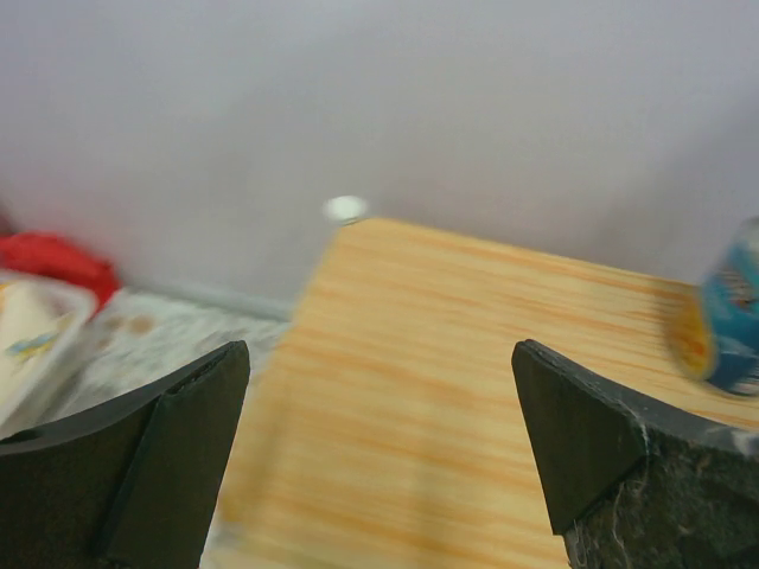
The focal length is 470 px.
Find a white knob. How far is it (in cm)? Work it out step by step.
Location: (344, 210)
Endpoints: (324, 210), (367, 210)
Size in pixels = 367 - 324 = 43 px
True size ≈ 4.2 cm
Depth = focal length × true size / size in pixels = 470 × 4.2 / 43 = 45.9 cm
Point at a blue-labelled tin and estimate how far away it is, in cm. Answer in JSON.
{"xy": [715, 326], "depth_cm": 32.1}
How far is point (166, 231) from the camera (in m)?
0.70
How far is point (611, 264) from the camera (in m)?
0.59
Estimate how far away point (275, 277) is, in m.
0.73
